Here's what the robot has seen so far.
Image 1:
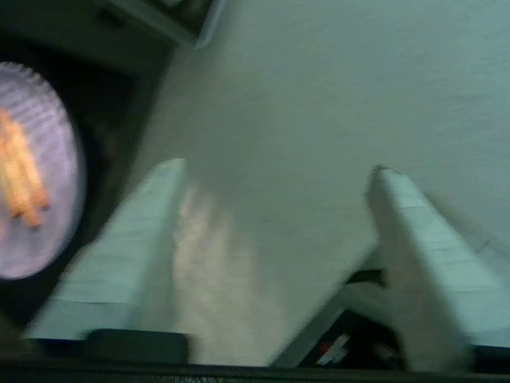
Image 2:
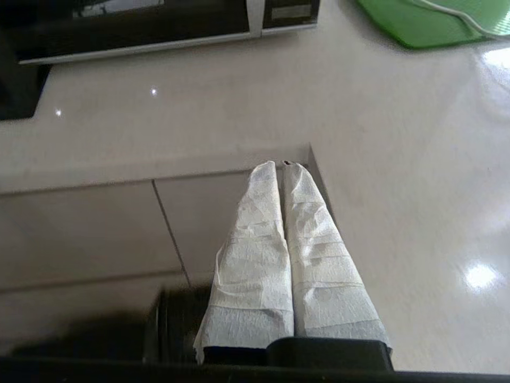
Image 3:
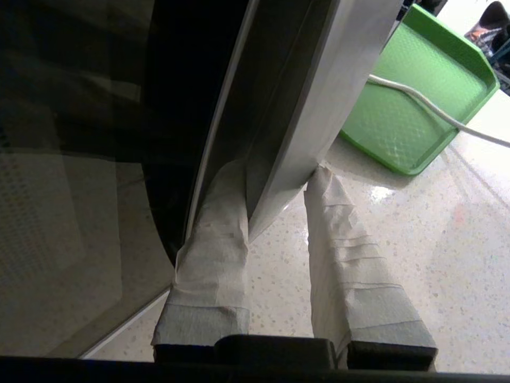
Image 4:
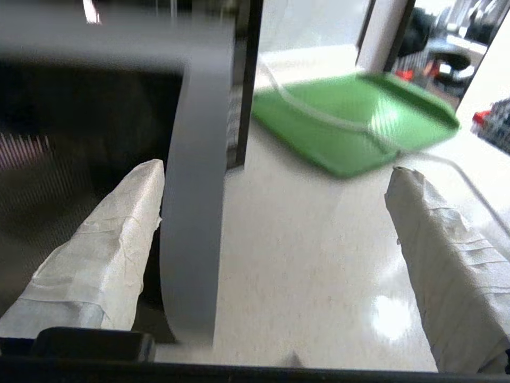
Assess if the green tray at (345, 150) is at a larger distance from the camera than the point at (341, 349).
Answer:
Yep.
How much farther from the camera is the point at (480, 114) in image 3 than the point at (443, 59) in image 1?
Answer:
0.221m.
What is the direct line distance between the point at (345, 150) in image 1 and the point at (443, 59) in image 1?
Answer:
0.101m.
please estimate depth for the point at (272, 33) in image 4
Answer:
0.749m.
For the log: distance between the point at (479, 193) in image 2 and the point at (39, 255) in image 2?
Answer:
0.700m.
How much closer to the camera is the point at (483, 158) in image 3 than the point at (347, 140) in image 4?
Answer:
0.192m.
